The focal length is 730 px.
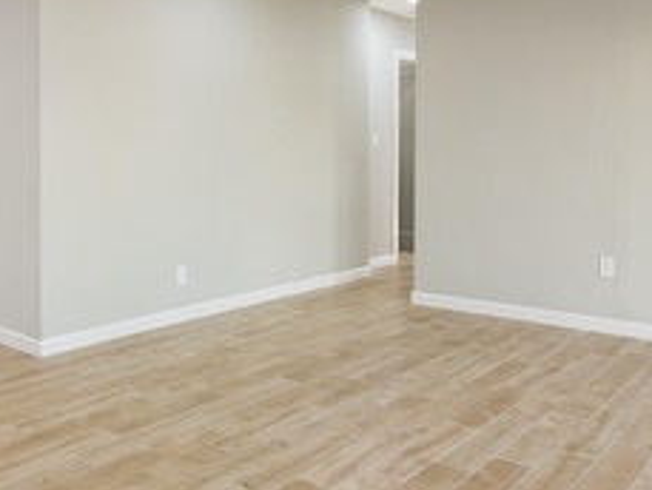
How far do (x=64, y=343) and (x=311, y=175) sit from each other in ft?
8.79

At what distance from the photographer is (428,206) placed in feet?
19.0

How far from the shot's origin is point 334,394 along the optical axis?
383 cm

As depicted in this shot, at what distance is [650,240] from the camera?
16.1 feet

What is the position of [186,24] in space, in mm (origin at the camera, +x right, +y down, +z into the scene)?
(-1017, -1599, 5049)

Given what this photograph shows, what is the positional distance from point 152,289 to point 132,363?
2.76 ft

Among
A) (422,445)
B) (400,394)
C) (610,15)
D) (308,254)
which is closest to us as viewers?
(422,445)

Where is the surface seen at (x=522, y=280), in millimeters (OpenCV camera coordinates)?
(1372, 214, 5434)

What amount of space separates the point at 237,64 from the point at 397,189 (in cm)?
300

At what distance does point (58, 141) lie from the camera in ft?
14.1

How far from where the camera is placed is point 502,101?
5361 mm

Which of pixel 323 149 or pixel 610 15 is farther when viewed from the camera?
pixel 323 149

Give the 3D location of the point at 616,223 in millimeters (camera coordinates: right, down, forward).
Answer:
(1884, -177, 5015)

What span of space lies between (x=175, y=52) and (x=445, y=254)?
2.54 metres

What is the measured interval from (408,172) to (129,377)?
5303 millimetres

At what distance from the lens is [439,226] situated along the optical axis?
576cm

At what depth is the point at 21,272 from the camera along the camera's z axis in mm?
4432

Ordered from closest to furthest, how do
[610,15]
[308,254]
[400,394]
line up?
1. [400,394]
2. [610,15]
3. [308,254]

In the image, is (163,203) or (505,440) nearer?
(505,440)

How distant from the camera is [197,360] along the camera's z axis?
14.3 ft

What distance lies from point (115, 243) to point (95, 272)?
9.1 inches

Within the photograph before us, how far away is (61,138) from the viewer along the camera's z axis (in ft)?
14.2

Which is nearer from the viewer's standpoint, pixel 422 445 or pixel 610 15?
pixel 422 445
